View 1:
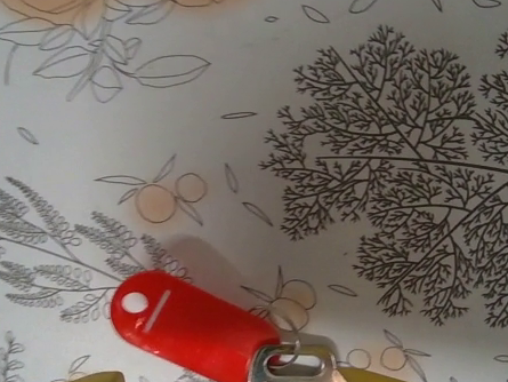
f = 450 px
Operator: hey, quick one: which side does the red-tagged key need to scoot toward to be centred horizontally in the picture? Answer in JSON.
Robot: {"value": "right"}
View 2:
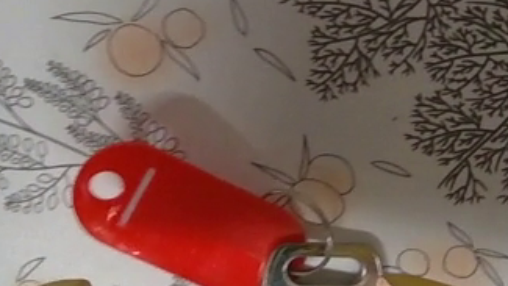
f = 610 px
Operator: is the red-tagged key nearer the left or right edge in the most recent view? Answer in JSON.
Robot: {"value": "left"}
